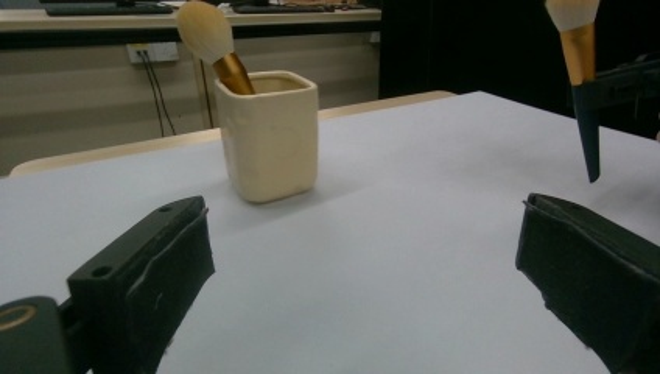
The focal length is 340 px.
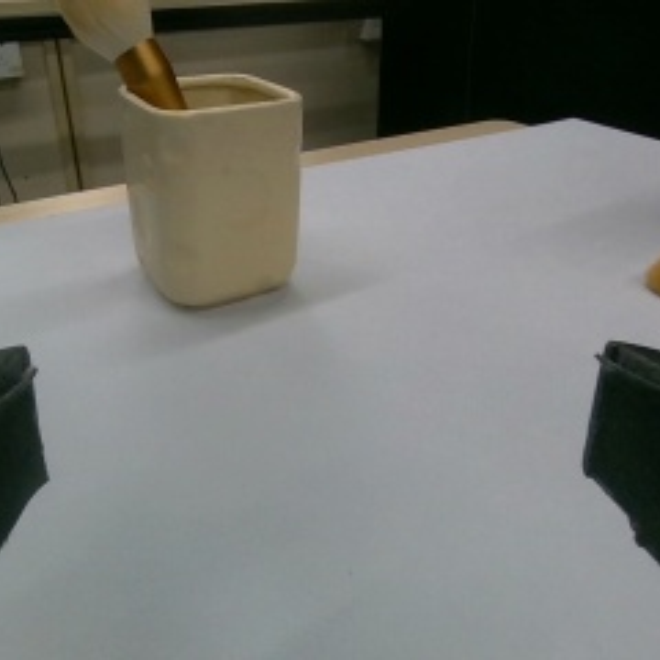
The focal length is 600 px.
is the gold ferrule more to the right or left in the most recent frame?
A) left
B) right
A
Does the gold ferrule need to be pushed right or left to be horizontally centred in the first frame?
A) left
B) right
A
